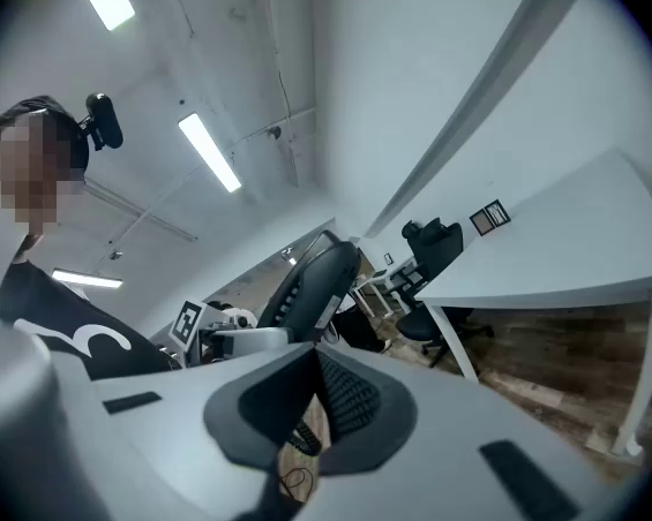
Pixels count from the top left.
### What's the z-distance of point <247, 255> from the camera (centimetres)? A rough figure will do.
309 cm or so.

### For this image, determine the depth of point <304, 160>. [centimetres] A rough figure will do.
Roughly 280 cm.

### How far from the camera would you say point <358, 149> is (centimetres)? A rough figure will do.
177 cm from the camera.

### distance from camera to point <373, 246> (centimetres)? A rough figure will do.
That's 317 cm.

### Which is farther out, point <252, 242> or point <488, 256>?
That's point <252, 242>.

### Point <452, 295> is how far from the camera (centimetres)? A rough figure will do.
It's about 60 cm away.

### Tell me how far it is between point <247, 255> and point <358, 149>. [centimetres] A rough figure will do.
Approximately 254 cm.

